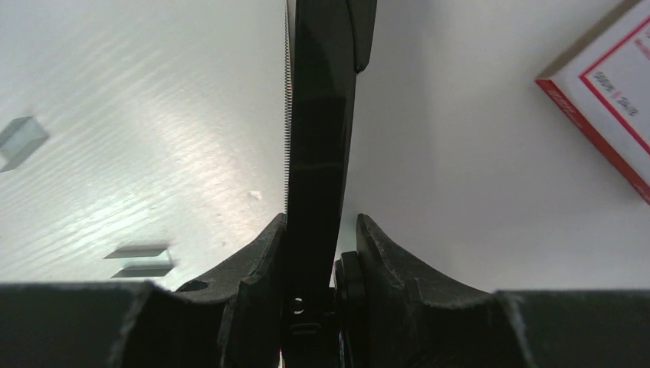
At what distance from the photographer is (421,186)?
0.141 meters

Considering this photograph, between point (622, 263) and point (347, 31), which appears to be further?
point (622, 263)

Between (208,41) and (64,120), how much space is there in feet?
0.293

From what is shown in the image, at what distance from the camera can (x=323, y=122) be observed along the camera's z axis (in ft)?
0.340

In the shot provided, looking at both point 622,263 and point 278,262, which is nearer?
point 278,262

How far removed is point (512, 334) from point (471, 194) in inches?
4.48

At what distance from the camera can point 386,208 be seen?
147 mm

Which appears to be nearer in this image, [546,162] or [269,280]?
[269,280]

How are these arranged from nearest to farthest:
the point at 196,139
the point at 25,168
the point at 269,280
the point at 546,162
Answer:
the point at 269,280, the point at 546,162, the point at 196,139, the point at 25,168

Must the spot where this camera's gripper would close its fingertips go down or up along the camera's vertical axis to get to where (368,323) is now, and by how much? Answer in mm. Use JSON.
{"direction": "down", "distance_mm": 27}

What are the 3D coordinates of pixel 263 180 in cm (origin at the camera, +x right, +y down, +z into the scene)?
(-3.0, -0.2, 15.3)

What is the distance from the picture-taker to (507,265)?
146mm

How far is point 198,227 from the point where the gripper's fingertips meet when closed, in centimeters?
6.7

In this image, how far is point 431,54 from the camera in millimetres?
124

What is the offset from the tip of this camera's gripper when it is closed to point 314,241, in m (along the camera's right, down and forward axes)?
(-0.003, 0.002, -0.037)

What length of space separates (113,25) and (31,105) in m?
0.065

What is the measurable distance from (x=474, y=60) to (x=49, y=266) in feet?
0.833

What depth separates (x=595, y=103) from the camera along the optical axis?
4.30 inches

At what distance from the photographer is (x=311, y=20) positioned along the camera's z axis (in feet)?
0.312

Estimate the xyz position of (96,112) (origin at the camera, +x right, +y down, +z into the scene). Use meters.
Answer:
(-0.112, -0.035, 0.158)

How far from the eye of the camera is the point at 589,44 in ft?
0.342

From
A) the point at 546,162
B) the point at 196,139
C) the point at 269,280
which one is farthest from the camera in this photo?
the point at 196,139

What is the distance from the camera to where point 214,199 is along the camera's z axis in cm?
16.2

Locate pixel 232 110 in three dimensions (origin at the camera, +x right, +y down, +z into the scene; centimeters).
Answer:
(-4.2, -3.2, 14.5)

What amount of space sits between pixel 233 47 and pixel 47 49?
92mm

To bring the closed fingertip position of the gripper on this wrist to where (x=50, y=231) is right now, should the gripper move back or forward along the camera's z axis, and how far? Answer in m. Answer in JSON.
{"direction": "forward", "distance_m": 0.038}

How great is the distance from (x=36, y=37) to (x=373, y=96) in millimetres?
157
